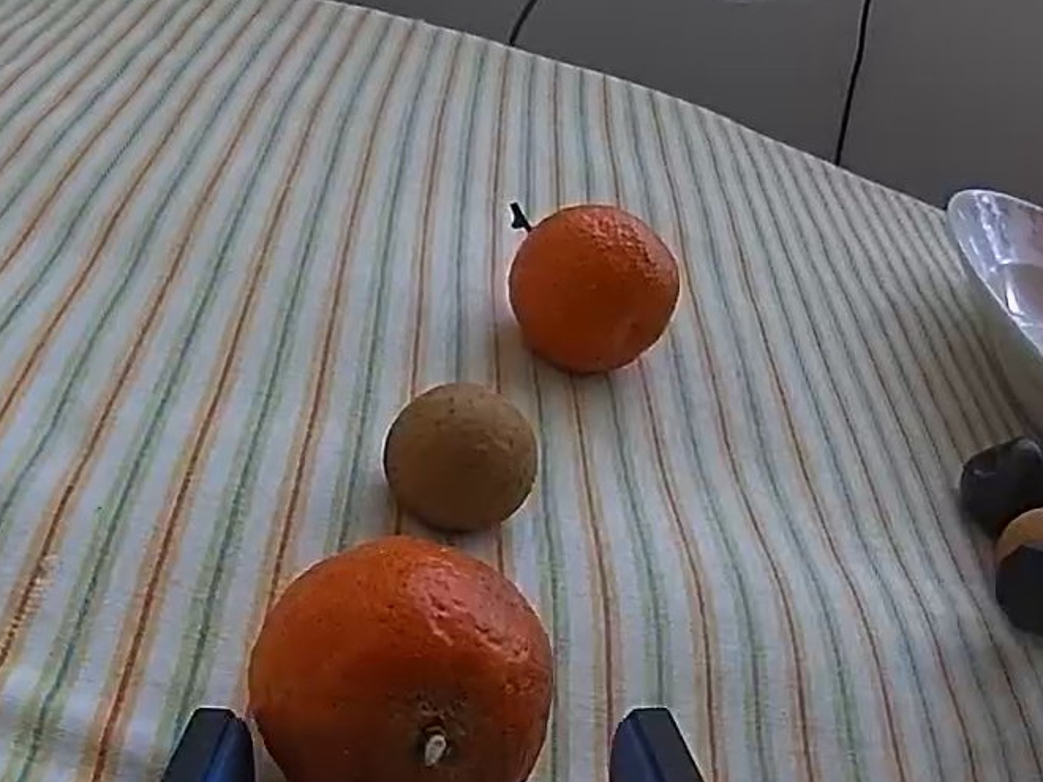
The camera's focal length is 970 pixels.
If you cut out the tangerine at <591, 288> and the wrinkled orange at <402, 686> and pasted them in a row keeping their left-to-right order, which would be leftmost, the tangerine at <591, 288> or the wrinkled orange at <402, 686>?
the wrinkled orange
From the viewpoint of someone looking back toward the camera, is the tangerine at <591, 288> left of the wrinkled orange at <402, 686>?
yes
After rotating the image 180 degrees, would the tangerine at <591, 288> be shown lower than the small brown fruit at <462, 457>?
yes
